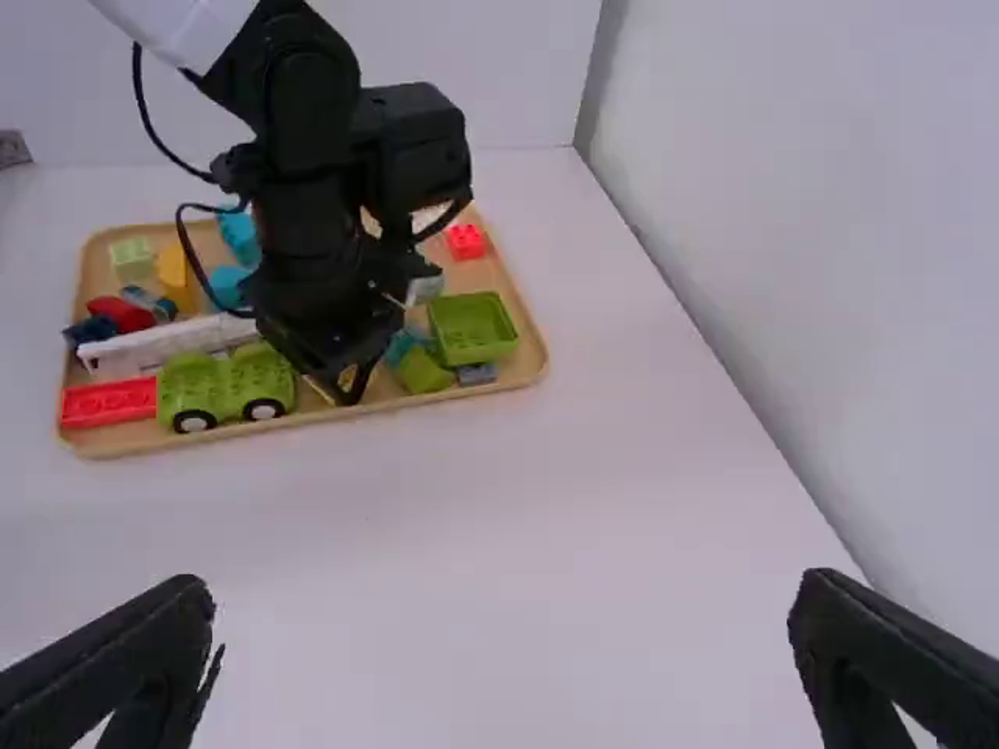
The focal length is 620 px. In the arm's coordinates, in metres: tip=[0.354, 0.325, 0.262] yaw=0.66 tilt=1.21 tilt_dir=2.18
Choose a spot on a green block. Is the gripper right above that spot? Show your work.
Green block: at (417, 370)
Spot straight below the gripper: below the image
Error right in the image ≈ -0.034 m
Error up in the image ≈ 0.301 m
Image right, in the arm's axes = (cos(yaw), sin(yaw)) = (cos(0.66), sin(0.66)) = (0.790, 0.613)
Image up, in the arm's axes = (-sin(yaw), cos(yaw)) = (-0.613, 0.790)
Move = error right · image right + error up · image up = -0.034 · (0.790, 0.613) + 0.301 · (-0.613, 0.790) = (-0.211, 0.217) m
New position = tip + move = (0.354, 0.325) + (-0.211, 0.217) = (0.143, 0.542) m
Distance to move = √((-0.211)² + 0.217²) = 0.303 m
Lined up (within 0.02 m)? 0.303 ≥ 0.02, so no
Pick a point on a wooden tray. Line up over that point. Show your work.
Wooden tray: at (522, 370)
Spot straight below the gripper: below the image
Error right in the image ≈ 0.054 m
Error up in the image ≈ 0.333 m
Image right, in the arm's axes = (cos(yaw), sin(yaw)) = (cos(0.66), sin(0.66)) = (0.790, 0.613)
Image up, in the arm's axes = (-sin(yaw), cos(yaw)) = (-0.613, 0.790)
Move = error right · image right + error up · image up = 0.054 · (0.790, 0.613) + 0.333 · (-0.613, 0.790) = (-0.161, 0.296) m
New position = tip + move = (0.354, 0.325) + (-0.161, 0.296) = (0.193, 0.621) m
Distance to move = √((-0.161)² + 0.296²) = 0.337 m
Lined up to begin with (within 0.02 m)? 0.337 ≥ 0.02, so no
